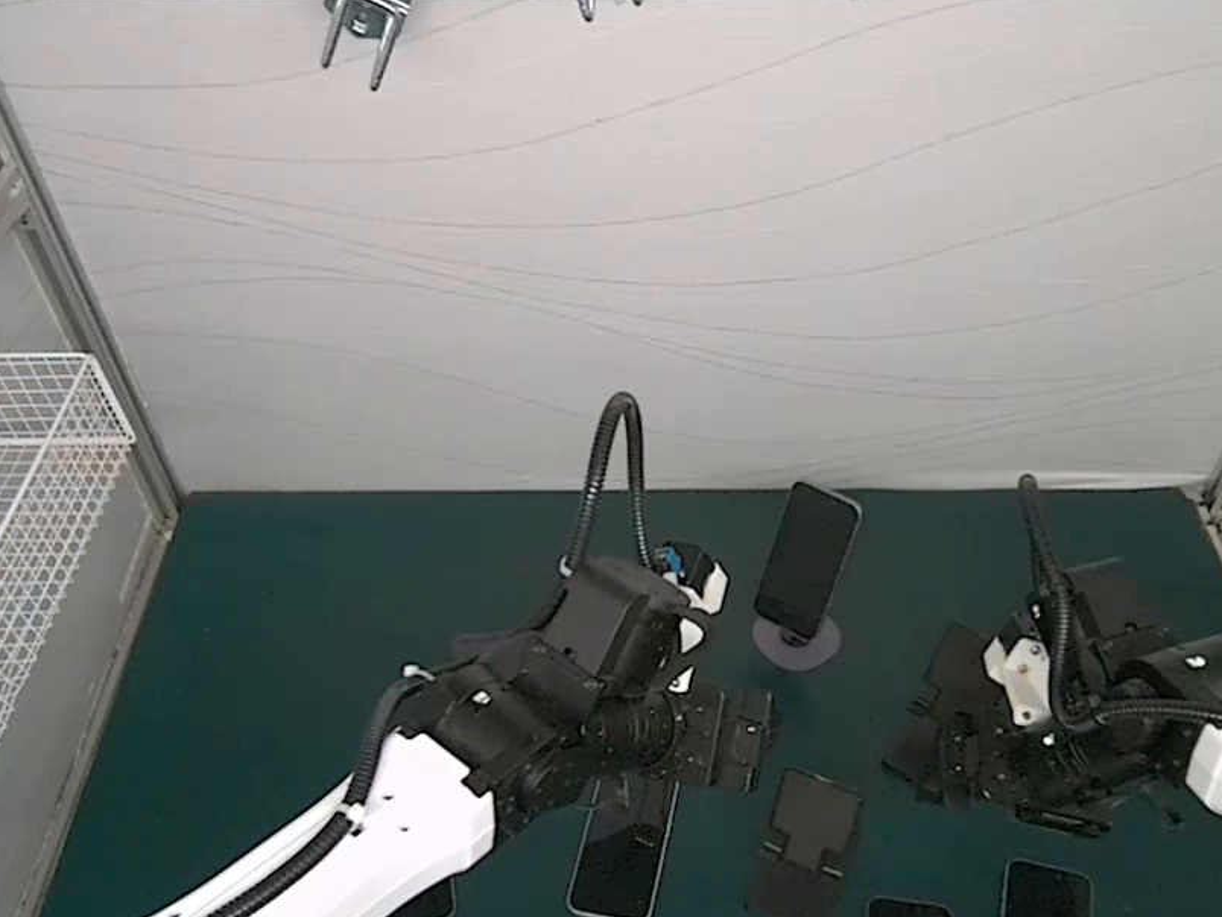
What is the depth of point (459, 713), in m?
0.555
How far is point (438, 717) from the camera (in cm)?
55.3
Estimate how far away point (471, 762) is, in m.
0.533
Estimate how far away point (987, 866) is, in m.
0.958
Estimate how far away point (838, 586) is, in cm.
102.3
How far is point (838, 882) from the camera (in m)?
0.914
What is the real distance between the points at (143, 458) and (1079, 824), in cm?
99.3
